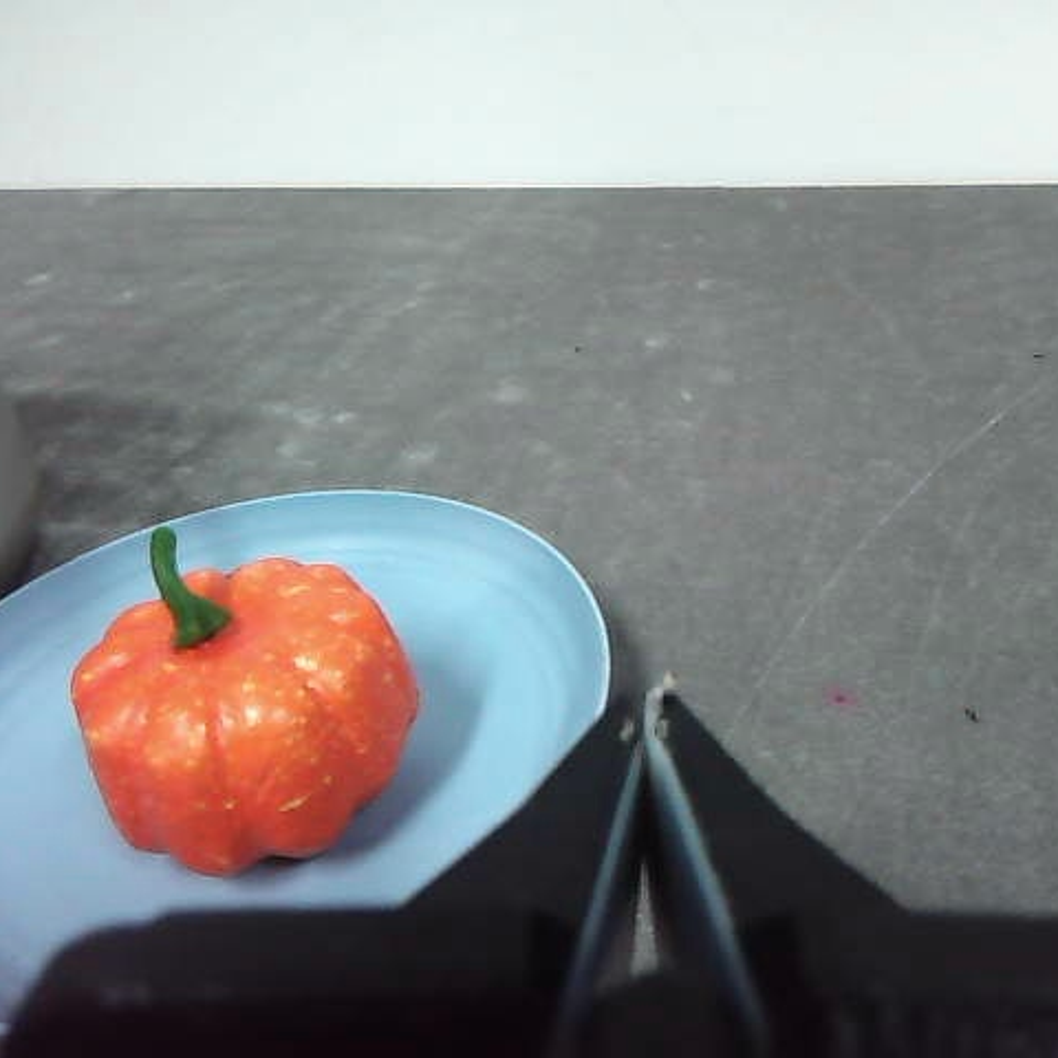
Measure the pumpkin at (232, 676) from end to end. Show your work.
Physical size ≈ 7.9 cm
Edges: (188, 574), (310, 854)
Size in pixels = √((310 − 188)² + (854 − 574)²) = 305 px
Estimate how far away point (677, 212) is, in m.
0.685
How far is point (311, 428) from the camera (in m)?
0.451
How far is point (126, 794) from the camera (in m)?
0.233
